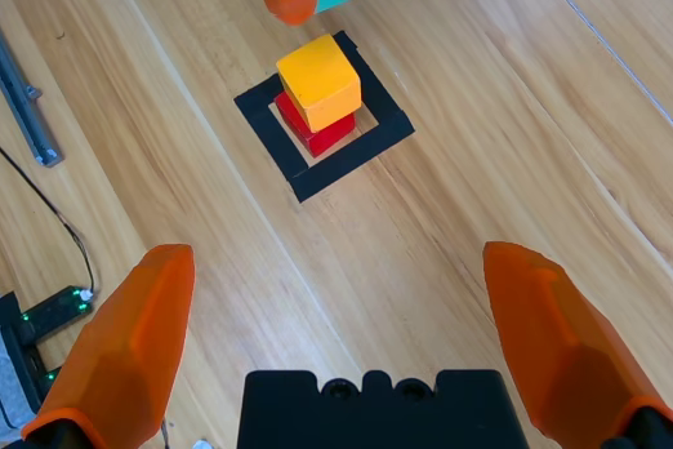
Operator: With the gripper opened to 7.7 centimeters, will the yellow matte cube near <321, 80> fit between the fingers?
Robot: yes
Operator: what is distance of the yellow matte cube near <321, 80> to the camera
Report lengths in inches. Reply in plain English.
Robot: Along the camera's viewing axis, the yellow matte cube near <321, 80> is 12.1 inches out.
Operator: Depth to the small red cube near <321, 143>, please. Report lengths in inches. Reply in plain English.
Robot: In camera coordinates, the small red cube near <321, 143> has a depth of 14.6 inches.
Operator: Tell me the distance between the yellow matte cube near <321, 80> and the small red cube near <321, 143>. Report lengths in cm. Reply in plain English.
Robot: Between the yellow matte cube near <321, 80> and the small red cube near <321, 143>, the distance is 7.0 centimeters.
